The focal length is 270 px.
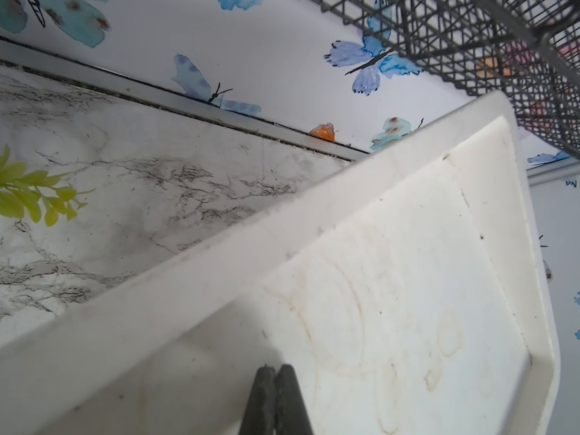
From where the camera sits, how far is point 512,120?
0.480 ft

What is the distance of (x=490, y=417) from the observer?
15.7cm

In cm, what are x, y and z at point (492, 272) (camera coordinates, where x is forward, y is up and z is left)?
(17.4, -3.2, -12.3)

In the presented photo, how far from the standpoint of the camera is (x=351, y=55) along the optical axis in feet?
0.963

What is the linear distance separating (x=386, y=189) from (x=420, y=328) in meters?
0.073

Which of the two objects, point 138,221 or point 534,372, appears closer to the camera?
point 534,372

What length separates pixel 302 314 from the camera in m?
0.099

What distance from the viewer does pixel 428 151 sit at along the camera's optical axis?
0.114m

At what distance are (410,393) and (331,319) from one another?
0.056m

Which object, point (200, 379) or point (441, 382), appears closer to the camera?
point (200, 379)

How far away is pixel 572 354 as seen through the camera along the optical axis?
0.603m

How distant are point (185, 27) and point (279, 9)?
0.090 m

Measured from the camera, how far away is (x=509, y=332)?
0.178 meters

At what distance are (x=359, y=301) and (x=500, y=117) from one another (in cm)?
11.2

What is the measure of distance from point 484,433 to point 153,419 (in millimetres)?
174

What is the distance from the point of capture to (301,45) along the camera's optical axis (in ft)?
0.922

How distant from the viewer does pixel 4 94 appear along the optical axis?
0.226 meters

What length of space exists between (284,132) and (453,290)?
290 millimetres

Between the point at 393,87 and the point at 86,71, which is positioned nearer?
the point at 86,71

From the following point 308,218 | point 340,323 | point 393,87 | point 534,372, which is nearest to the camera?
point 308,218

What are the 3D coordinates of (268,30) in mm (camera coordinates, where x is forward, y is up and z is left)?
(265, 170, 22)

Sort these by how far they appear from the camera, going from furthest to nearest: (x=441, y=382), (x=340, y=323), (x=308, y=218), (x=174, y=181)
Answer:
1. (x=174, y=181)
2. (x=441, y=382)
3. (x=340, y=323)
4. (x=308, y=218)

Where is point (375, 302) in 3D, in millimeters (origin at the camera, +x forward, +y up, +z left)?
(119, -35, -36)
